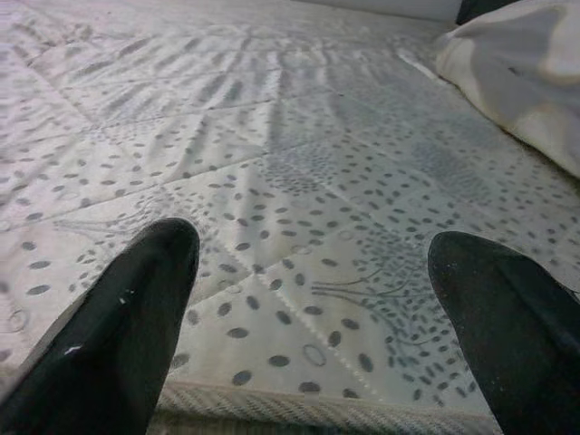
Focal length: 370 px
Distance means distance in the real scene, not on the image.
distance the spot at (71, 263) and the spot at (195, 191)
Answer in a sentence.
The straight-line distance between the spot at (71, 263) and the spot at (195, 191) is 9.2 centimetres.
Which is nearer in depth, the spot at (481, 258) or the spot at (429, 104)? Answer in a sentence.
Between the spot at (481, 258) and the spot at (429, 104), the one more in the foreground is the spot at (481, 258).
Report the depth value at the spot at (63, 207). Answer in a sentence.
From the lens, the spot at (63, 207) is about 22.6 centimetres away.
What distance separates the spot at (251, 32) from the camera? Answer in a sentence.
Relative to the camera, the spot at (251, 32) sits at a depth of 72.3 centimetres.
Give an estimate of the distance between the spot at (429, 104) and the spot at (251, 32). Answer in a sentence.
The spot at (429, 104) and the spot at (251, 32) are 39.7 centimetres apart.
